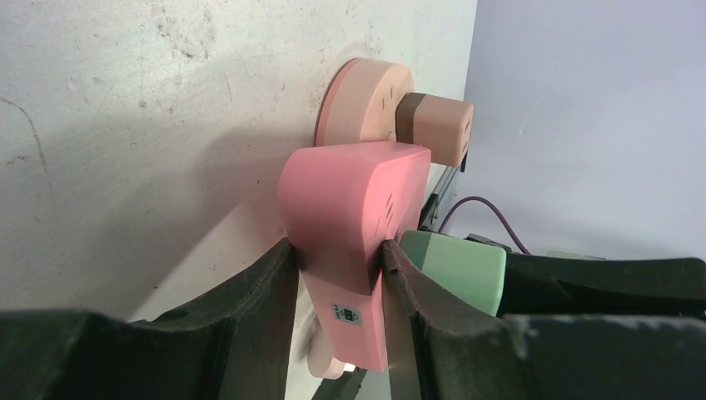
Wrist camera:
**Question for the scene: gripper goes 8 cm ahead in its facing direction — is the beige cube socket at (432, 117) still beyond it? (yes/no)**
Yes

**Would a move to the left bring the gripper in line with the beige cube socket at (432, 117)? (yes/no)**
No

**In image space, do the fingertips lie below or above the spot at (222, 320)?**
Above

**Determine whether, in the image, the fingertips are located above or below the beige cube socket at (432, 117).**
Below

